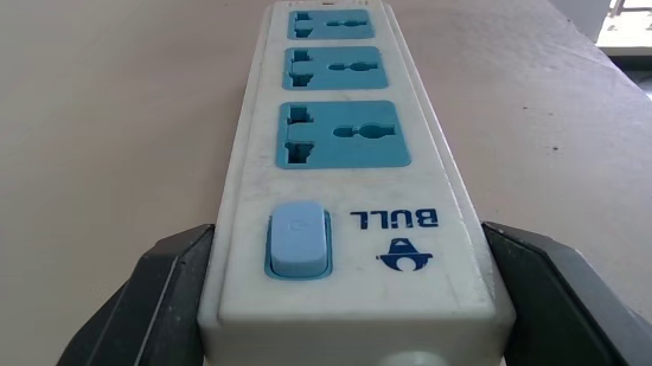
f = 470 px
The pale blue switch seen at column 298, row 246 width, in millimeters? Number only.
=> 10
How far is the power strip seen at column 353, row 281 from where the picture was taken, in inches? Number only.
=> 3.3
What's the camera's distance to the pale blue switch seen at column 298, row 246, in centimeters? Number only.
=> 8.7
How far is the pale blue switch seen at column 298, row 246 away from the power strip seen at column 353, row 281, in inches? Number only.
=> 0.5
